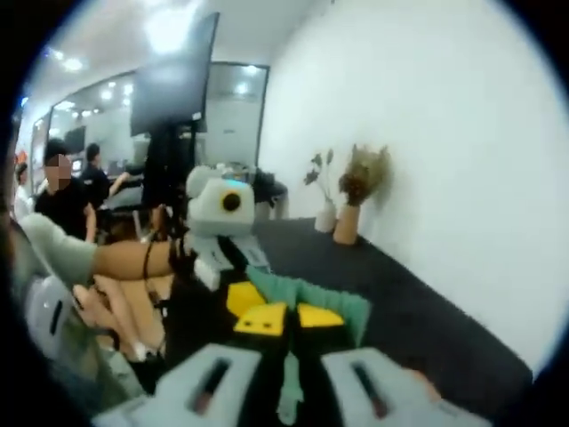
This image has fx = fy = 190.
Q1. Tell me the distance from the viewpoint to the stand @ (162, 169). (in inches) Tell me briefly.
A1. The camera sees the stand @ (162, 169) at a depth of 22.6 inches.

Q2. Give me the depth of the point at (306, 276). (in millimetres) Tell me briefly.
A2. The point at (306, 276) has a depth from the camera of 470 millimetres.

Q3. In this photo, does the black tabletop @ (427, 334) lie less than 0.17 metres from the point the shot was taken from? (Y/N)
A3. N

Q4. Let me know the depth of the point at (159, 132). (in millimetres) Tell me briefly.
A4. Looking through the camera, the point at (159, 132) is about 489 millimetres away.

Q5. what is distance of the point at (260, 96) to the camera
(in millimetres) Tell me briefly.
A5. The point at (260, 96) sits 2112 millimetres from the camera.

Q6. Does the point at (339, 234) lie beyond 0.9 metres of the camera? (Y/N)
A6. N

